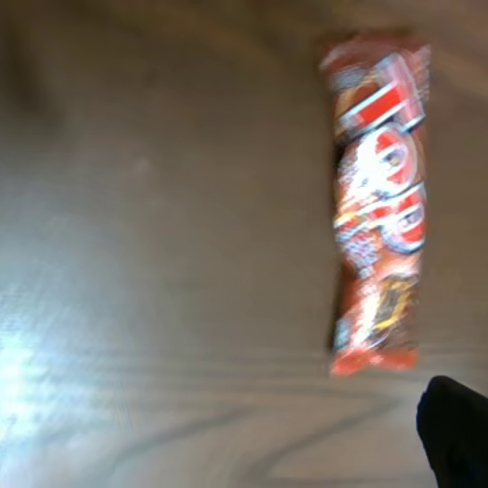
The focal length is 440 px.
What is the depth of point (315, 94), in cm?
20.3
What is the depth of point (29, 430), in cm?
20.7
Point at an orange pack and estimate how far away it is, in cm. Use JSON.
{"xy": [374, 65], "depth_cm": 19.2}
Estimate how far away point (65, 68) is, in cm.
16.7
